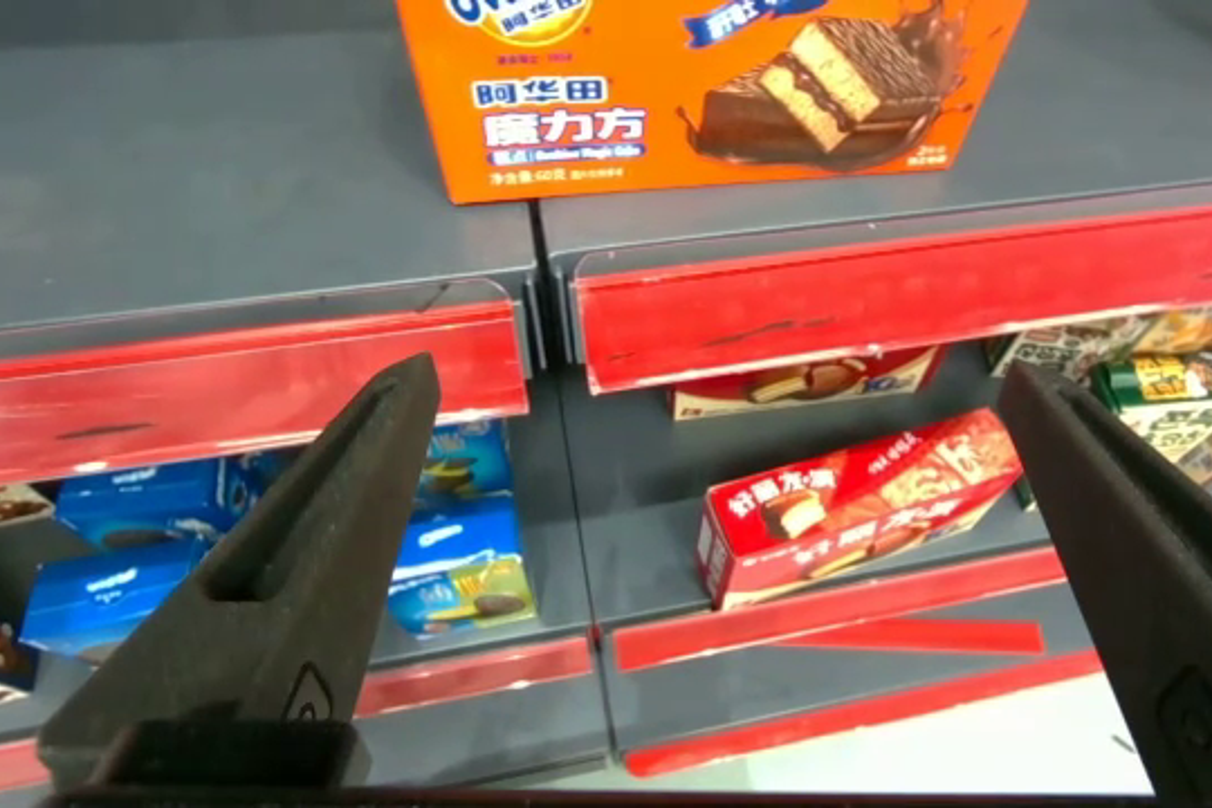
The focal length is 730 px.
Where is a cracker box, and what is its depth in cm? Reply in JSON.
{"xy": [851, 506], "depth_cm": 53.7}
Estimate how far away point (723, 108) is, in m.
0.240
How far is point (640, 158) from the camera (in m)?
0.252
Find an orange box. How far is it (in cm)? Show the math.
Pixel: (593, 97)
Opposite edges: (425, 102), (979, 102)
Size in pixels = 979 - 425 = 554 px
Actual size ≈ 18.4 cm
Depth = focal length · actual size / size in pixels = 730 · 18.4 / 554 = 24.2 cm
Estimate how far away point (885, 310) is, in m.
0.272
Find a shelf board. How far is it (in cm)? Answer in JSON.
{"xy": [647, 461], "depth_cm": 66.5}
